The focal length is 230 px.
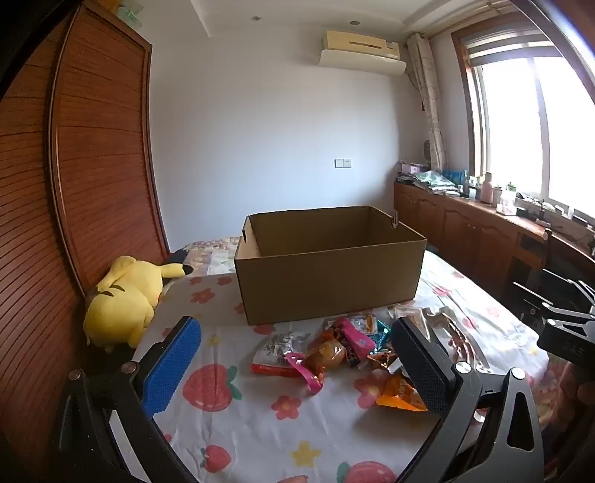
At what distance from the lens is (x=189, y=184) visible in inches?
71.44

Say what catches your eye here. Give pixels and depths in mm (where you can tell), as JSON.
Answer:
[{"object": "yellow plush toy", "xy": [123, 301], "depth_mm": 518}, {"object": "open cardboard box", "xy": [327, 286], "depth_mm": 387}, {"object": "wooden wardrobe", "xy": [97, 156]}, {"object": "flower-print bedsheet", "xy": [238, 427], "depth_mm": 232}, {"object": "orange packet", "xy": [400, 395]}]

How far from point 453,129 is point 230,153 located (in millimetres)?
1970

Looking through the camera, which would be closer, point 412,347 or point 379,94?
point 412,347

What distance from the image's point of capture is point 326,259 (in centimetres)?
36.3

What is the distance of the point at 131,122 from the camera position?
0.68 meters

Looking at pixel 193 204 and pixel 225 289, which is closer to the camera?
pixel 225 289

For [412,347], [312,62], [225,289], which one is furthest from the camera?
[312,62]

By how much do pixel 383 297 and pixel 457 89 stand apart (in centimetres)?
202.6

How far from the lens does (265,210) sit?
2031 mm

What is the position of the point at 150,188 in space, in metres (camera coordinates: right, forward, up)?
(-0.708, 0.907, 0.315)

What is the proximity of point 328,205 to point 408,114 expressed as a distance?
4.202 ft

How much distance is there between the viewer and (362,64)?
4.696 feet

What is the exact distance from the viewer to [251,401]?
0.27 metres

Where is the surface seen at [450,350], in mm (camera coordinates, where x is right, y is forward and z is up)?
(255, 296, -160)

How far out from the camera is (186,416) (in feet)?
0.78

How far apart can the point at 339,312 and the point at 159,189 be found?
2.03 metres

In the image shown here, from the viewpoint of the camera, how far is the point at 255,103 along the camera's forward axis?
161.0cm
